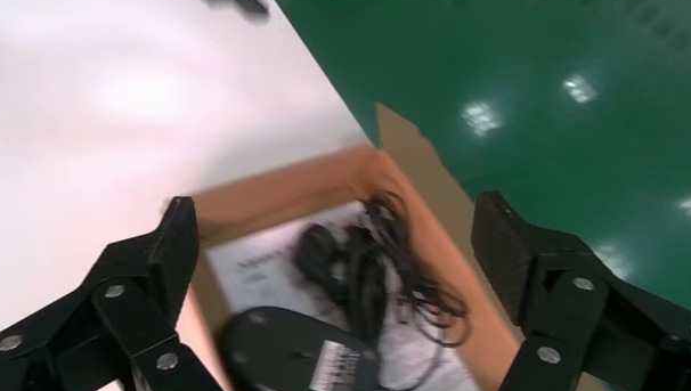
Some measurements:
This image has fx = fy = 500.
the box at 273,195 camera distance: 366 millimeters
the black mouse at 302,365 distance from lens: 296 millimeters
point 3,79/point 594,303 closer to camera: point 594,303
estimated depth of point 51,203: 323 millimeters
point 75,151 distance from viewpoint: 351 millimeters
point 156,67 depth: 426 millimeters
